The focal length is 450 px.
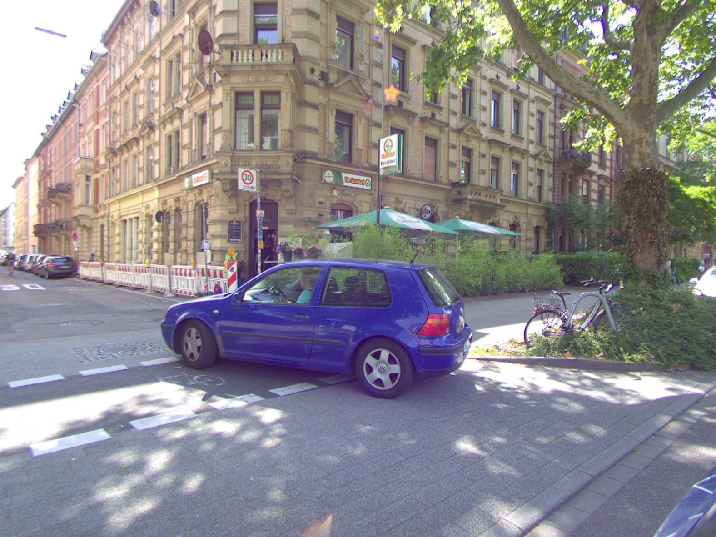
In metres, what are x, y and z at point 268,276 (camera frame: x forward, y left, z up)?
(5.31, 1.06, -0.09)

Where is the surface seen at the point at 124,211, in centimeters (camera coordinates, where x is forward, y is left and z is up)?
(2888, 1517, 360)

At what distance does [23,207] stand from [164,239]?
72.5m

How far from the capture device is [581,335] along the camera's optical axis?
22.7 feet

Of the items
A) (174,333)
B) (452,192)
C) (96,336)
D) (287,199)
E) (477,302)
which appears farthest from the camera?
(452,192)

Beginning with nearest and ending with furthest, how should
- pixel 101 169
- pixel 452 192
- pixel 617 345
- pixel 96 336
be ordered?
pixel 617 345 → pixel 96 336 → pixel 452 192 → pixel 101 169

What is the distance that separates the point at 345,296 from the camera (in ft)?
17.2

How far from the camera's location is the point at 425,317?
4.65 meters

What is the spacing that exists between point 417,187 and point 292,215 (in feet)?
24.4

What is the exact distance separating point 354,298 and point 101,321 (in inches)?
303

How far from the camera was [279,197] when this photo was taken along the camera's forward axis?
57.7ft

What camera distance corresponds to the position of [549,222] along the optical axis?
31.3m

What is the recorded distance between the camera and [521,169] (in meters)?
29.1

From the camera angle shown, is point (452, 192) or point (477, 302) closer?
point (477, 302)

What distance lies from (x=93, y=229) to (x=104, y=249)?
3752 mm

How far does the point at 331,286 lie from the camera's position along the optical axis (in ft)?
16.7

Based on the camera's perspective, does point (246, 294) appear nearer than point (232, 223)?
Yes

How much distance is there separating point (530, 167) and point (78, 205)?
110 feet

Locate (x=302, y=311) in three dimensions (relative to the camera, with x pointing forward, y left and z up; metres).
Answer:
(5.08, 0.63, -0.47)

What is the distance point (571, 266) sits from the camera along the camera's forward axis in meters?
21.8

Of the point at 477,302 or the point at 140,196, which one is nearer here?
the point at 477,302

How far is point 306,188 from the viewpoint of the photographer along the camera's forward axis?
57.9 ft

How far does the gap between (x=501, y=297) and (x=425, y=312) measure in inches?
482
